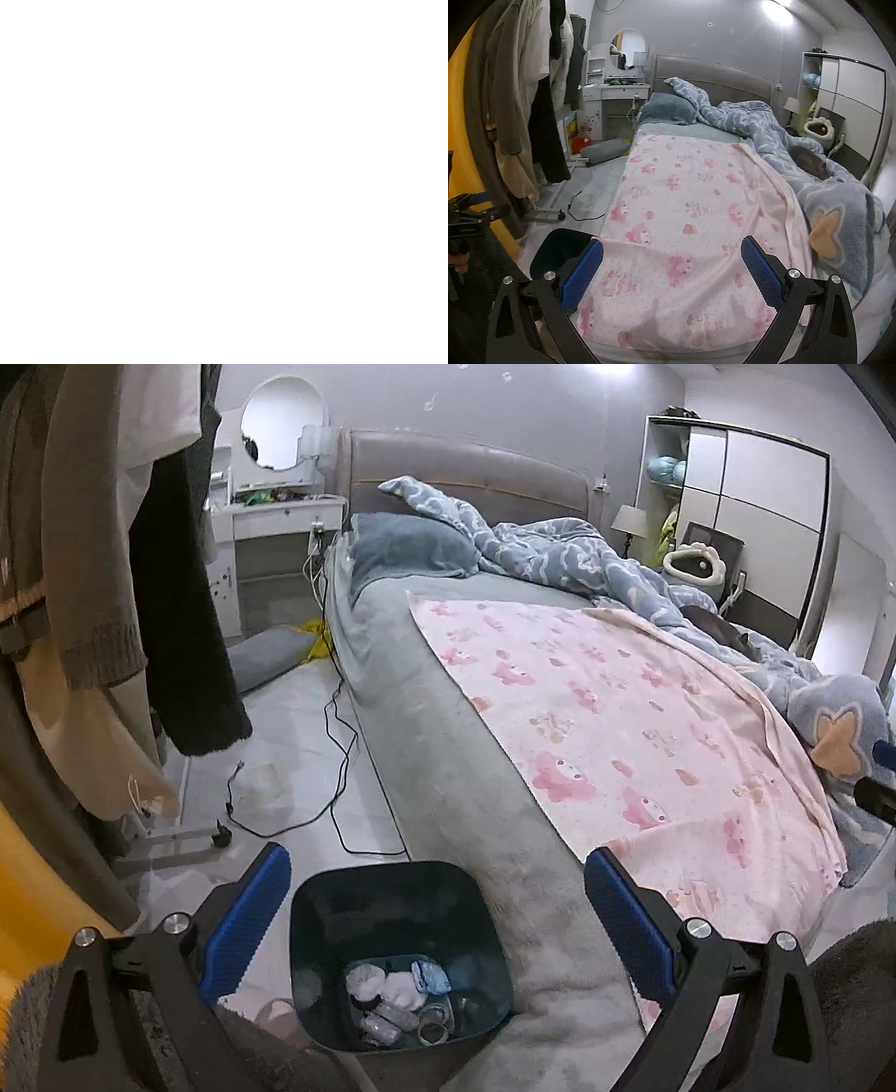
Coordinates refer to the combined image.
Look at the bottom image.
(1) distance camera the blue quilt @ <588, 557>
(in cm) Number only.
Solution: 99.6
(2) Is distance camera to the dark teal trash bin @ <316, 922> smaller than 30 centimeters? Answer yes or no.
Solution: no
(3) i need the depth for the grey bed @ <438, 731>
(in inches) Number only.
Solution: 19.2
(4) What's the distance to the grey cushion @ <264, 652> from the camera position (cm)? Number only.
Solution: 127.3
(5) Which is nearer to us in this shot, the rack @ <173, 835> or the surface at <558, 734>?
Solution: surface at <558, 734>
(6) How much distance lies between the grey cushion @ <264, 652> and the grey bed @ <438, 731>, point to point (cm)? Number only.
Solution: 108.5
